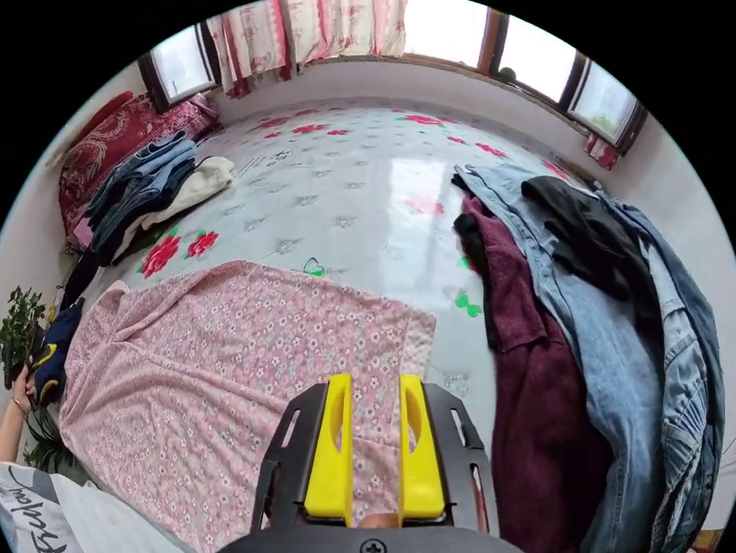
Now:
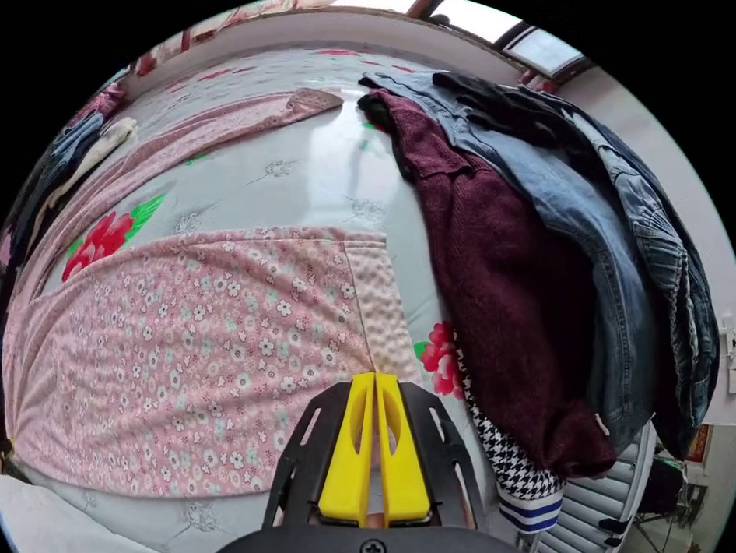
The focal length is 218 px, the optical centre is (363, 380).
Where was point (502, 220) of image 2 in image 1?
[558, 407]
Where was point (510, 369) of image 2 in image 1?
[525, 527]
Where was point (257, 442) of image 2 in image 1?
hidden
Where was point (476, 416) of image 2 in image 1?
hidden
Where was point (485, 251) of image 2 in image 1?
[536, 435]
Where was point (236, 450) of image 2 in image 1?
hidden
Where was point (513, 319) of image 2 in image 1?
[538, 494]
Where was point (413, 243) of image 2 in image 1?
[483, 419]
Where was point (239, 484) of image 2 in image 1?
out of view
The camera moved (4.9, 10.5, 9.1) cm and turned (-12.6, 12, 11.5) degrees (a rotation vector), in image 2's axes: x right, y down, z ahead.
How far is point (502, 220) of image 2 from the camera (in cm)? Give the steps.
Match in image 1: (558, 407)
Lens distortion: too large to triangulate
Depth by eye ≈ 16.7 cm
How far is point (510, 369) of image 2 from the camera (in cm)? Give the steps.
Match in image 1: (525, 527)
Lens distortion: too large to triangulate
Depth by eye ≈ 17.4 cm
